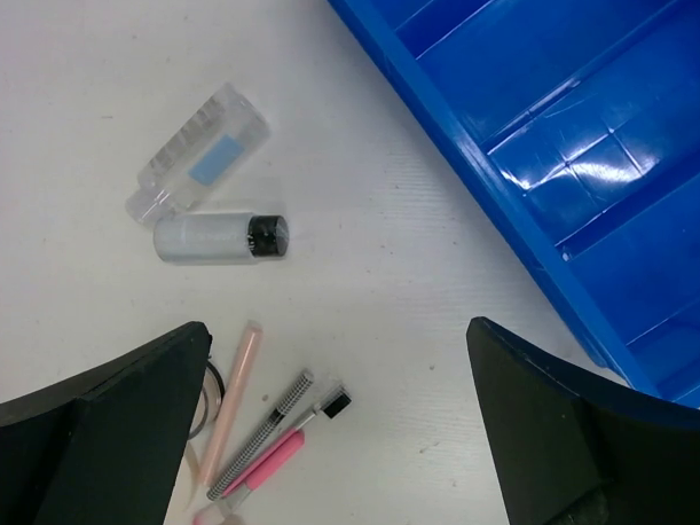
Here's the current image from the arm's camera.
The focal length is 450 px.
the spot at pixel x=213, y=12 range from camera:
33.7 centimeters
less depth (the spot at pixel x=331, y=242 vs the spot at pixel x=637, y=490):
The spot at pixel x=637, y=490
the spot at pixel x=93, y=416 vs the spot at pixel x=529, y=84 nearer:
The spot at pixel x=93, y=416
